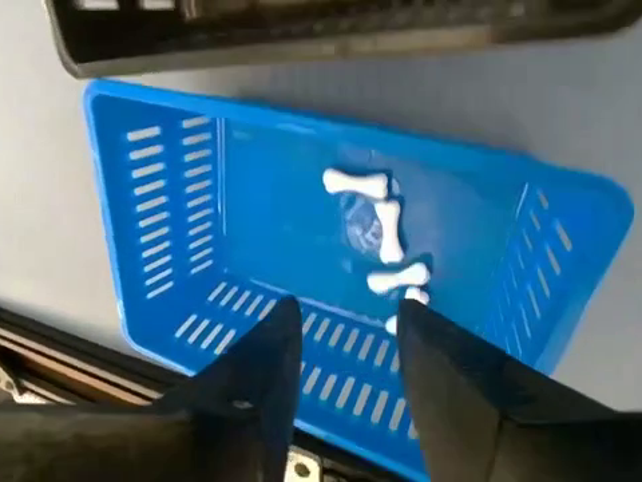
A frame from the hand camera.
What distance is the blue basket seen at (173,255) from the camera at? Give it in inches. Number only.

7.5

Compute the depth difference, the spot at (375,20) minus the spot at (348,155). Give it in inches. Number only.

-2.2

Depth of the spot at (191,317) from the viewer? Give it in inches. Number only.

7.8

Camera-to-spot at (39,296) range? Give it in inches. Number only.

12.3

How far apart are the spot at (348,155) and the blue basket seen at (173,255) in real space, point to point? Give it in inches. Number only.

3.5

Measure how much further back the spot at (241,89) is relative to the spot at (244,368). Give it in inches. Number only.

4.3

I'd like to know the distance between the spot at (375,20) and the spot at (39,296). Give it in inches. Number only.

12.5

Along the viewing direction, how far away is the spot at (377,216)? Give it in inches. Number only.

6.8

